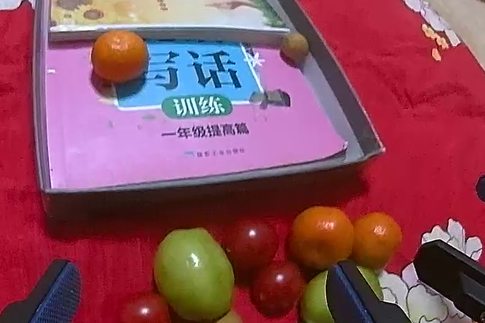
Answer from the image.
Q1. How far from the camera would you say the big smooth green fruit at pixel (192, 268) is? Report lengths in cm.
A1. 18.5cm

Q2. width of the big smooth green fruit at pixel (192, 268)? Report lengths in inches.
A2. 1.6in

